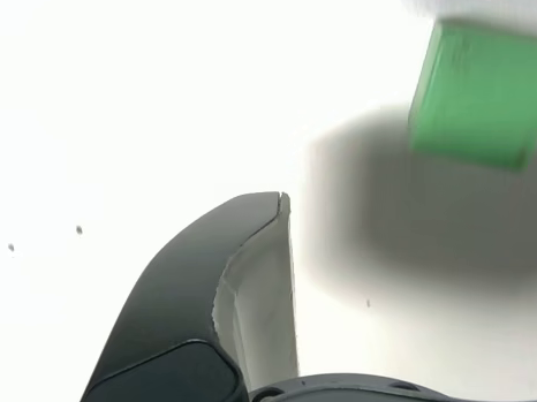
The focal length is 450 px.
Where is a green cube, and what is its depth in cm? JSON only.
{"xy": [489, 82], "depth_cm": 14.1}
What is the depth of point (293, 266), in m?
0.242
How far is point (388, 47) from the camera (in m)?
0.179
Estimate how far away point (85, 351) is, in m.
0.319
